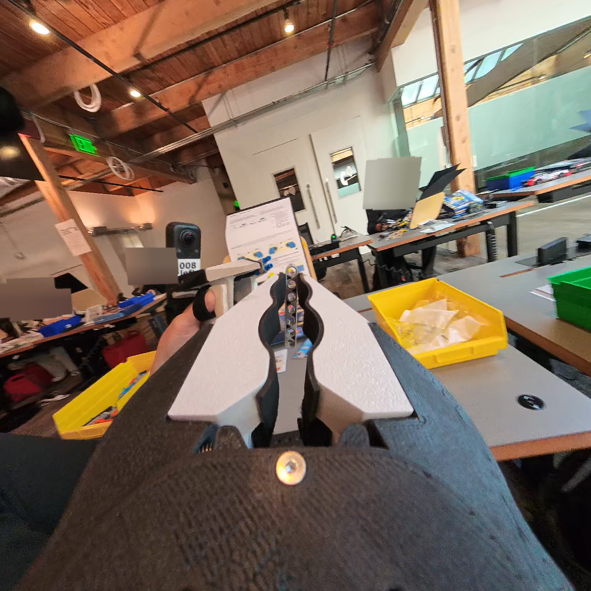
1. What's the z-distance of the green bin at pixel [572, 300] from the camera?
~54.1 centimetres
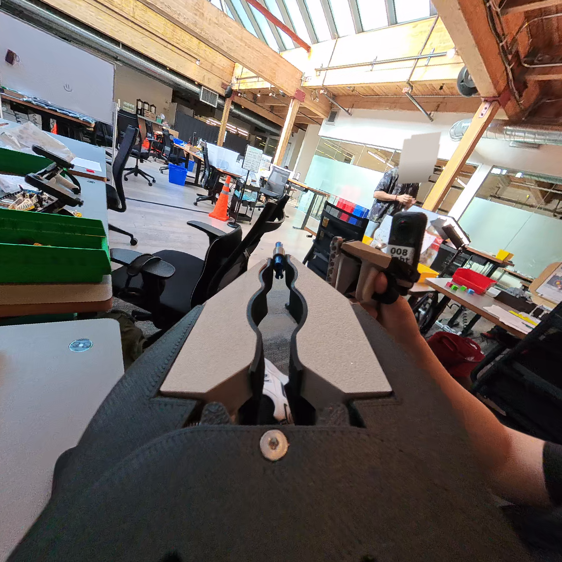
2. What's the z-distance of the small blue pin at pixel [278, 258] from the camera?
~13.9 centimetres
